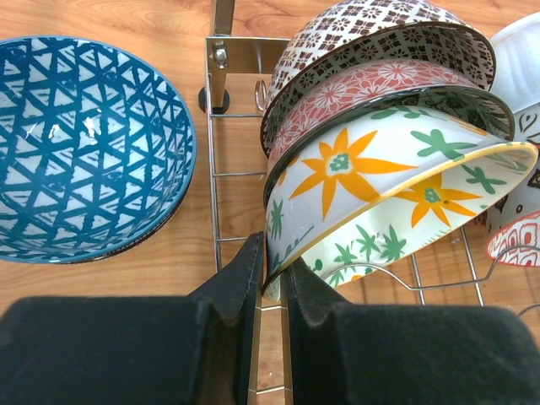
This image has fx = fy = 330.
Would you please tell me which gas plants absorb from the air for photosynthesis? Carbon dioxide
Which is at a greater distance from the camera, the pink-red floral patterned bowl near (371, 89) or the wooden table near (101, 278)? the wooden table
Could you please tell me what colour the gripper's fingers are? Black
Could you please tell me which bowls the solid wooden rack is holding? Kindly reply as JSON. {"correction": "The rack is made of metal wire, not solid wood.", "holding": "several patterned bowls"}
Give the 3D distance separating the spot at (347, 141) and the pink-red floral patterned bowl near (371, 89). 0.9 inches
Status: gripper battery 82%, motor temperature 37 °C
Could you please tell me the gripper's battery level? 82%
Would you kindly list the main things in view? Patterned bowls, metal rack, wooden surface, gripper fingers
